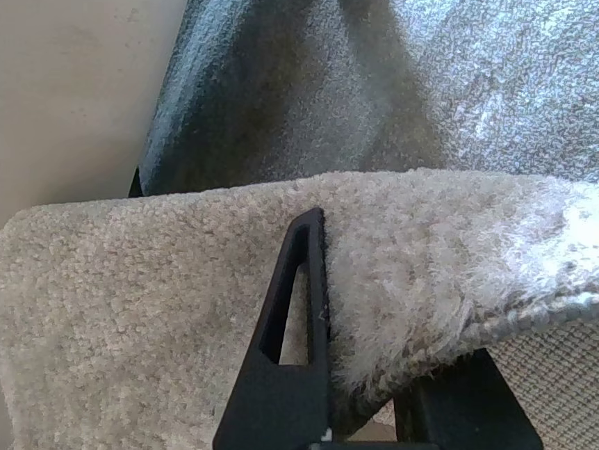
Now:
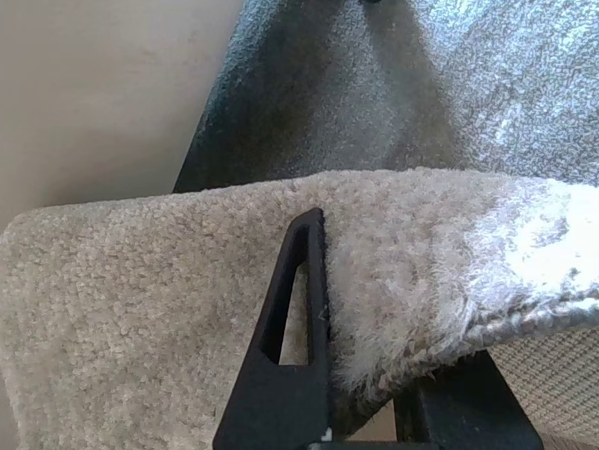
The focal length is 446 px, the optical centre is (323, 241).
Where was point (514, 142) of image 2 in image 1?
[495, 136]
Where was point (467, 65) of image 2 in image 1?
[445, 55]
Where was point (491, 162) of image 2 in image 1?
[471, 158]
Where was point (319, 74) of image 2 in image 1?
[294, 69]
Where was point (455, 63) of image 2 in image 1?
[432, 53]
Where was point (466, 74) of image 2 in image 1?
[444, 64]
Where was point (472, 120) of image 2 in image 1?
[451, 113]
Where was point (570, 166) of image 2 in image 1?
[554, 161]
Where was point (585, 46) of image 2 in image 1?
[569, 29]
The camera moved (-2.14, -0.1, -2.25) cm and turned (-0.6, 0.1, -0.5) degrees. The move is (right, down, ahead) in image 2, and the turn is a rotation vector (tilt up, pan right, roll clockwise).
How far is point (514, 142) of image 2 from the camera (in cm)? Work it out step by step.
Match in image 1: (495, 136)
Lens distortion: small
Corrected for the turn = (495, 136) rotated by (0.6, -0.1, 0.5) degrees = (495, 133)
Shift in x = 495 - 514 = -19 px
Pixels from centre = 495 - 323 = 172 px
Depth = (focal length * move right - pixels from centre * move ahead) / shift = (446 * (-2.14) - 172 * (-2.25)) / (-19) = (-954.44 - (-387)) / (-19) = -567.44 / (-19) = 29.9 cm
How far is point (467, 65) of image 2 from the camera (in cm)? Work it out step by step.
Match in image 1: (445, 55)
Lens distortion: small
Corrected for the turn = (445, 55) rotated by (0.6, -0.1, 0.5) degrees = (446, 51)
Shift in x = 446 - 467 = -21 px
Pixels from centre = 446 - 323 = 123 px
Depth = (focal length * move right - pixels from centre * move ahead) / shift = (446 * (-2.14) - 123 * (-2.25)) / (-21) = (-954.44 - (-276.75)) / (-21) = -677.69 / (-21) = 32.3 cm
